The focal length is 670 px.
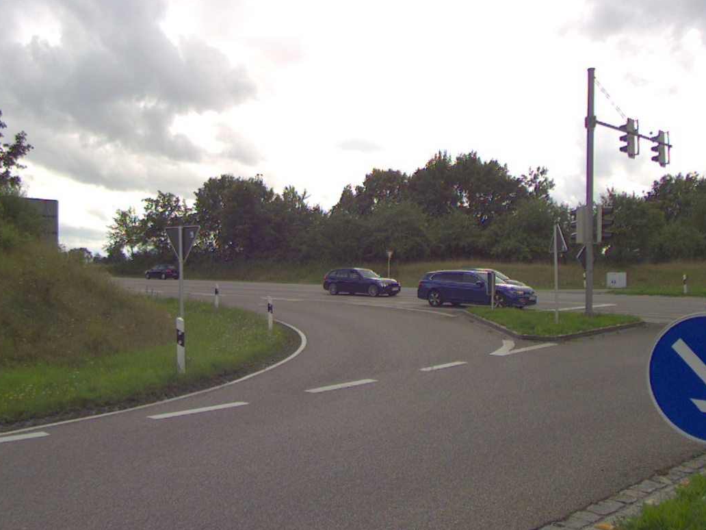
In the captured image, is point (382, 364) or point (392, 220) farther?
point (392, 220)

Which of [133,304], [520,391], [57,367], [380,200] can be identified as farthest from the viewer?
[380,200]

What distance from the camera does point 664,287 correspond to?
12.1 feet

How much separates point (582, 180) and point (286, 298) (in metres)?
13.6

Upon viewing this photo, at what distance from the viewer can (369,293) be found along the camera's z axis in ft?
111

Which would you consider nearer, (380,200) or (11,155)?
(11,155)

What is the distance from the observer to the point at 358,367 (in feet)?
40.3

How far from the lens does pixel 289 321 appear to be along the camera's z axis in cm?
2115

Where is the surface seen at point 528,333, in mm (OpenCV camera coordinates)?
(4312, 1646, 17449)

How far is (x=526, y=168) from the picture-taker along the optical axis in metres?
79.5

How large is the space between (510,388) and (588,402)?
51.1 inches

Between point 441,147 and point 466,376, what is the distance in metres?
71.2

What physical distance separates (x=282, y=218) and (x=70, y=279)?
53785mm

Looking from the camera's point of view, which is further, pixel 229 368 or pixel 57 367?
pixel 229 368

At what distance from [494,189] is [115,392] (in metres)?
71.8

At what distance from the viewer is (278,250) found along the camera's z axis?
234 feet

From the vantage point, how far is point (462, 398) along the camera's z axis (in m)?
9.12

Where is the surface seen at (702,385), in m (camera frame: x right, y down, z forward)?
(1.65, 0.56, 3.44)

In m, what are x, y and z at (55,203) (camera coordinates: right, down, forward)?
(-19.19, -3.85, 41.70)

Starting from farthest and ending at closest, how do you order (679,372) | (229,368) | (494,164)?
1. (494,164)
2. (229,368)
3. (679,372)

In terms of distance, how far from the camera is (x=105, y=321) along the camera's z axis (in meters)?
16.8

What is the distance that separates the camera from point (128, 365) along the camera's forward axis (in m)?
11.7

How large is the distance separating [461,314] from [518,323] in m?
4.94
